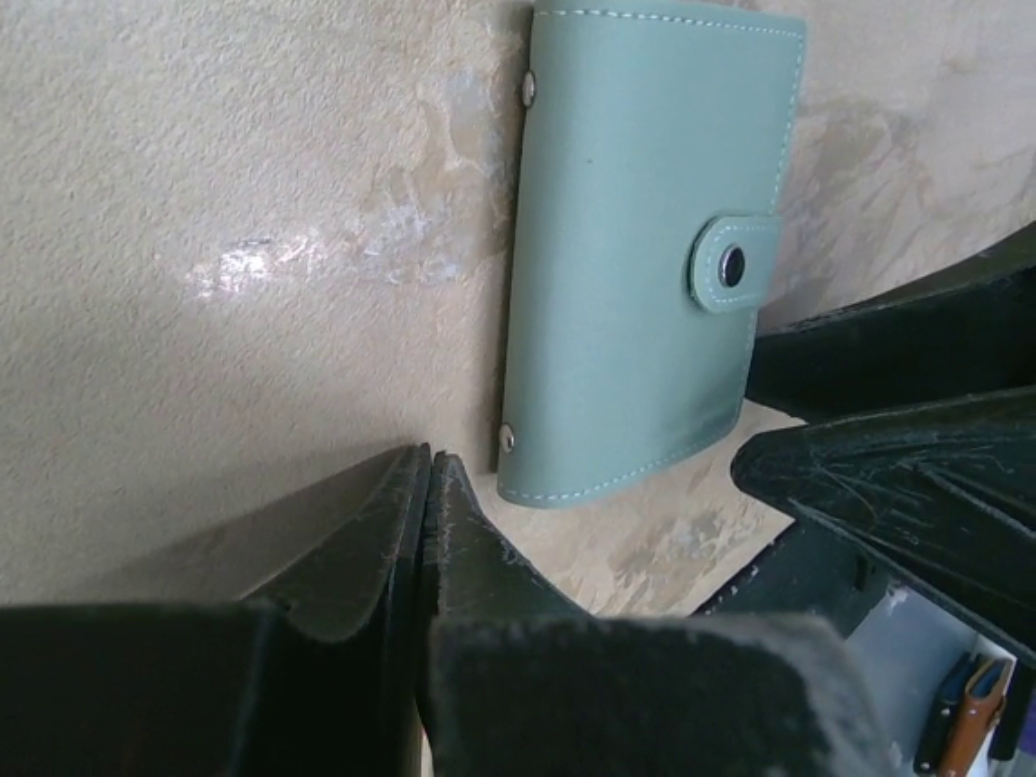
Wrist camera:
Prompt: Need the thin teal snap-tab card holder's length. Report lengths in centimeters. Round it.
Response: about 10 centimetres

